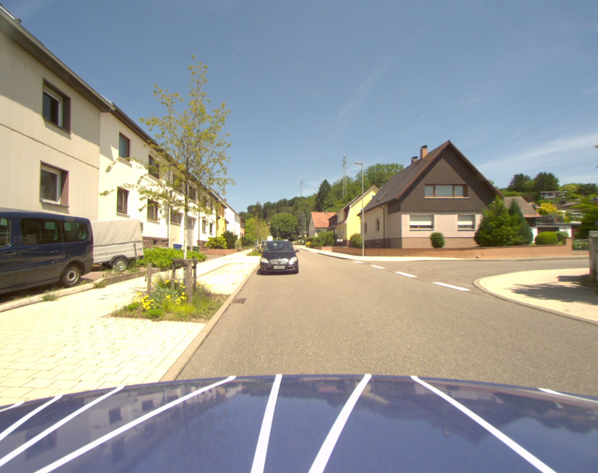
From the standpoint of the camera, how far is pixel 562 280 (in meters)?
9.75

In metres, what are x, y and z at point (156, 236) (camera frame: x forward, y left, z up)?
(16.84, 9.55, 0.01)

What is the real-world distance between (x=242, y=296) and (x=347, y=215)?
1518 inches

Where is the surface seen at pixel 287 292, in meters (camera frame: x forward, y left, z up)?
(8.42, 0.39, -1.79)

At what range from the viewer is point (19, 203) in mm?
7446

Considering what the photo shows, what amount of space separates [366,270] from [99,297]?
38.5ft

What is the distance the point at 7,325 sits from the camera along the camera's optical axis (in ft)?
14.1

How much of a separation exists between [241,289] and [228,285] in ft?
3.55

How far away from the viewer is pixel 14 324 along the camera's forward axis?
4.37 metres

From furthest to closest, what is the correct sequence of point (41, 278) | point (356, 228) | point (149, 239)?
point (356, 228)
point (149, 239)
point (41, 278)

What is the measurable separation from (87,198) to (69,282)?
5593 mm

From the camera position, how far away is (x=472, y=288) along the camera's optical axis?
9.25 metres

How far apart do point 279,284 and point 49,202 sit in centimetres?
914

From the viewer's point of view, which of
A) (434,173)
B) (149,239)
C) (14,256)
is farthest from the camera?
(434,173)

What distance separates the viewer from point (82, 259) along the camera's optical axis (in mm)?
6704

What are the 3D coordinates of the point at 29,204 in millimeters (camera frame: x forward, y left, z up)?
(7777, 8588, 1022)

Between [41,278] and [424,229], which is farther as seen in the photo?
[424,229]

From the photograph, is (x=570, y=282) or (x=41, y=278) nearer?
(x=41, y=278)

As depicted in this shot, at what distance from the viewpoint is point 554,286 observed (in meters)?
8.84

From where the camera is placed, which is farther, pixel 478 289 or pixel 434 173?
pixel 434 173

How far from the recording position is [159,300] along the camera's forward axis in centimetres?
539

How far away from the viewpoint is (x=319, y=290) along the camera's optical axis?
28.6 feet

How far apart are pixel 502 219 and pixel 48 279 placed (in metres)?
26.6
